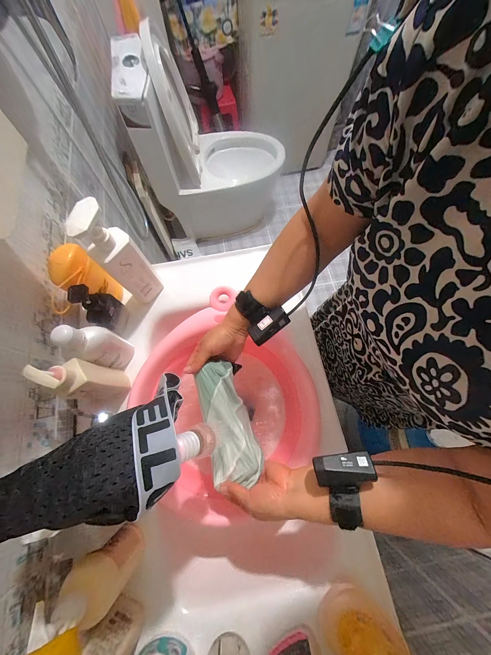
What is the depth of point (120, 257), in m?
0.43
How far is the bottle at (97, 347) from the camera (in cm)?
43.4
